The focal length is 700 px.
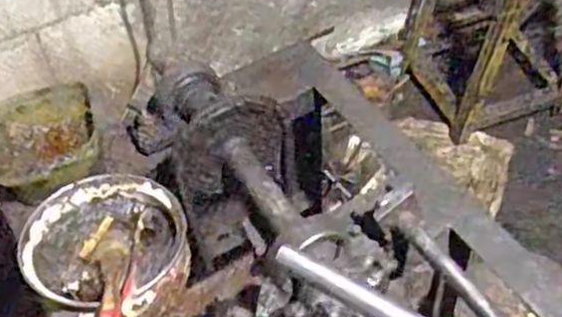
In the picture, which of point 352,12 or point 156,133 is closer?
point 156,133

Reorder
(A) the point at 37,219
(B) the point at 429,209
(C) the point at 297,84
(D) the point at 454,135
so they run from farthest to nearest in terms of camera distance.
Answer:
(D) the point at 454,135, (C) the point at 297,84, (B) the point at 429,209, (A) the point at 37,219

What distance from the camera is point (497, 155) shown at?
5.984ft

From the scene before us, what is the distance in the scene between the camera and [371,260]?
712 mm

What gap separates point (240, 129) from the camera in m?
0.82

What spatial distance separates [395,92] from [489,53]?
1.372ft

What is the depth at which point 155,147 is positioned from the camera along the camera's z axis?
919mm

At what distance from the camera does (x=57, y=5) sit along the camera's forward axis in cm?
148.9

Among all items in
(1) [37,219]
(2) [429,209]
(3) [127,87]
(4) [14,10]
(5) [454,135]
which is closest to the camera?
(1) [37,219]

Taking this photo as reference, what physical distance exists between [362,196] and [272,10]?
3.429 feet

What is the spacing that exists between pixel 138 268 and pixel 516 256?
1.408ft

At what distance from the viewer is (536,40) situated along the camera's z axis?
6.679 ft

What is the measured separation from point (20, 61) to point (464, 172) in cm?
109.4

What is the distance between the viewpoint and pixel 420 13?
2.04 m

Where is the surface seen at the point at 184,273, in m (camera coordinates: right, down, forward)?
(-0.106, 0.126, 0.761)

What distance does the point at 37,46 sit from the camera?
1.52m

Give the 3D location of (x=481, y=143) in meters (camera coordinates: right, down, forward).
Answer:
(0.532, -0.040, 1.876)

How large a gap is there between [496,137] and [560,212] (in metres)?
0.26

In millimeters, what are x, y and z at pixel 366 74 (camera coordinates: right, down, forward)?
(236, -230, 1944)

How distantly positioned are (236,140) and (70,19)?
0.86m

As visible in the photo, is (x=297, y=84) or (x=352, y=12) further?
(x=352, y=12)

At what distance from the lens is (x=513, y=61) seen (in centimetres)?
205.2

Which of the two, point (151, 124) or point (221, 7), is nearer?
point (151, 124)
